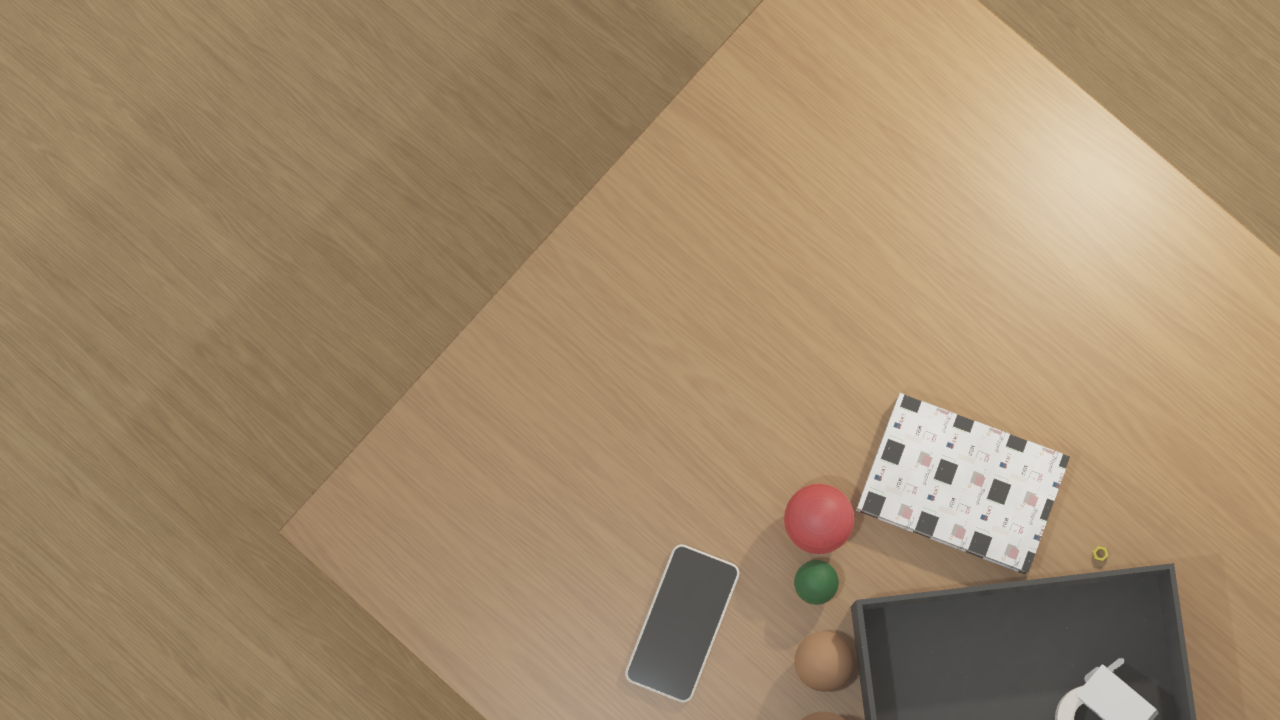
depth to the point at 1257,700 ... 2.93 m
the book at pixel 963,483 range from camera ... 2.94 m
depth to the ball at pixel 819,518 ... 2.89 m
the point at 930,711 depth value ... 2.93 m
the point at 806,566 depth ... 2.92 m
